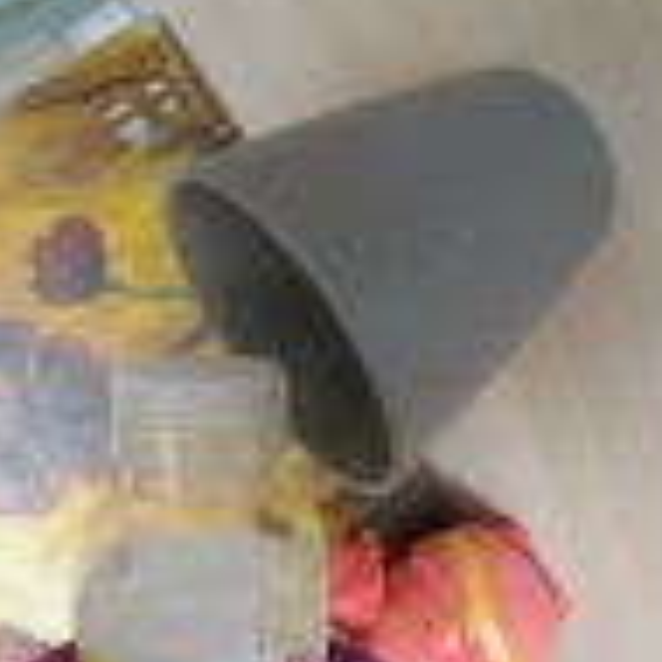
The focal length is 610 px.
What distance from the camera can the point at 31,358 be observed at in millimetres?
299

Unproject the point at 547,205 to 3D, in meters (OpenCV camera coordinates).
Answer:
(0.053, -0.030, 0.138)

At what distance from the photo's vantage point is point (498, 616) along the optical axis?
0.283 meters

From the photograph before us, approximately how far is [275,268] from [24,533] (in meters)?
0.244

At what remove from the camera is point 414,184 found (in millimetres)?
120

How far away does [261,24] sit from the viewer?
0.250 m

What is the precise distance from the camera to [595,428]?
0.753 feet

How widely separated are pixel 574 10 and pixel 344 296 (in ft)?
0.359

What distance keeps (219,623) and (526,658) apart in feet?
0.844

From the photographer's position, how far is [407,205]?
0.382 feet

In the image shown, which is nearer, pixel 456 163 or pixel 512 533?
pixel 456 163

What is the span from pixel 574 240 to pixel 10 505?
12.39 inches

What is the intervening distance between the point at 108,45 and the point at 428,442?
286mm

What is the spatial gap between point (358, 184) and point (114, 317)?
22.9 centimetres

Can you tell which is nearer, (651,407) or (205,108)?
(651,407)

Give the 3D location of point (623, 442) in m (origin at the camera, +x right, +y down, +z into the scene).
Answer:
(0.118, 0.039, 0.217)

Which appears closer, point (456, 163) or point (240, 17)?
point (456, 163)

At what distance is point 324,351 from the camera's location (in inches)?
7.20

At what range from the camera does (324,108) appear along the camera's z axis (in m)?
0.259

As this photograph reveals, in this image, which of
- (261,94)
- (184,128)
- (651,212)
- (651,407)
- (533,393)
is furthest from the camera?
(184,128)

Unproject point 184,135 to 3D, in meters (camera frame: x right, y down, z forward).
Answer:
(-0.074, -0.106, 0.310)

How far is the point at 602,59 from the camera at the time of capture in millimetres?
139

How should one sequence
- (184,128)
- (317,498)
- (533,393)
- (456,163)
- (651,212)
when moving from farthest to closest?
(317,498), (184,128), (533,393), (651,212), (456,163)
